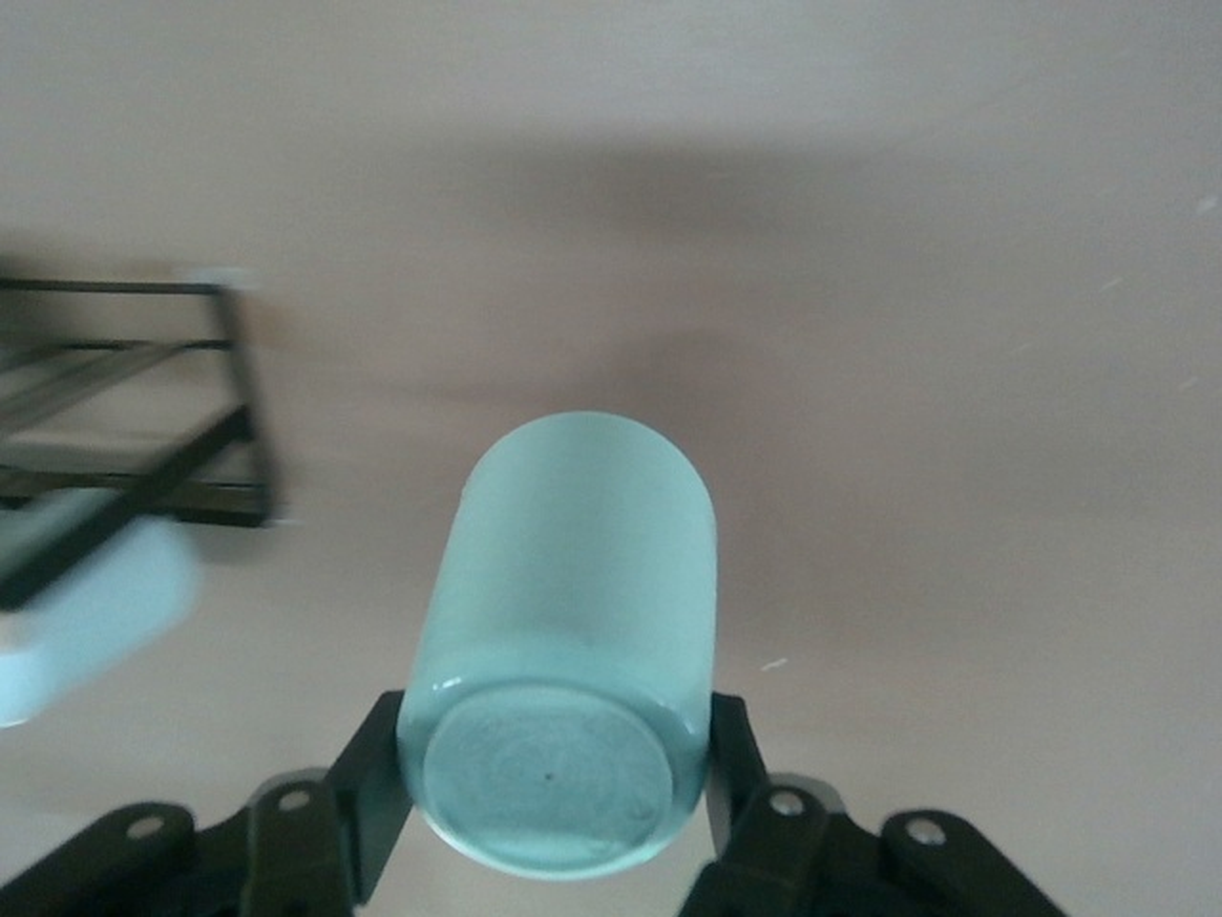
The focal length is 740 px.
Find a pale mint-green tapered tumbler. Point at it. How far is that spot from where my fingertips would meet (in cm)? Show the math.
Where the fingertips would meet: pixel (567, 730), depth: about 16.4 cm
Pale mint-green tapered tumbler: pixel (554, 717), depth: about 12.1 cm
Ahead = object depth - fingertip depth = 12.1 - 16.4 = -4.3 cm
Right of the fingertips: about 0.1 cm
Down from the fingertips: about -1.8 cm
Distance = sqrt(ahead^2 + right^2 + down^2) = sqrt((-4.3)^2 + 0.1^2 + (-1.8)^2) = 4.7 cm
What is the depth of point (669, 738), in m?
0.123
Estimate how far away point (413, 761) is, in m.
0.129
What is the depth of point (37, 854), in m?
0.584
